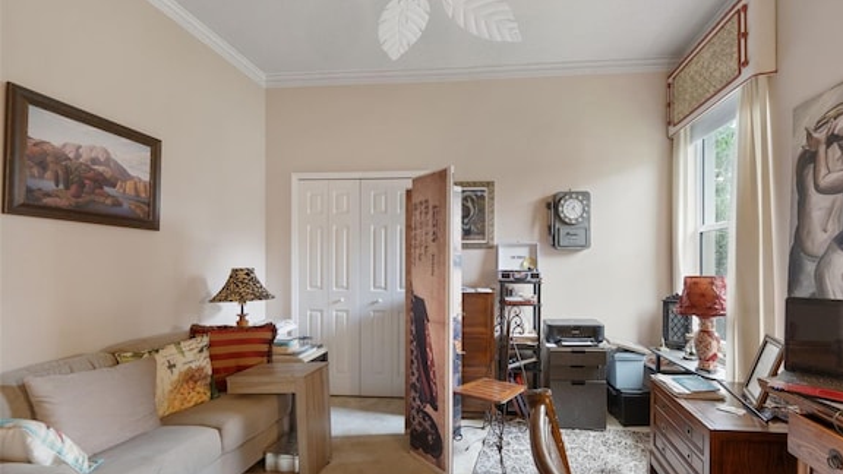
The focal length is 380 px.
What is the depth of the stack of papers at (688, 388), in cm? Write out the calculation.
Opposite edges: (651, 377), (725, 397)
Real size ≈ 40.2 cm
Apparent size = √((725 - 651)² + (397 - 377)²) = 77 px
Distance from the camera = focal length × real size / apparent size = 380 × 40.2 / 77 = 198.4 cm
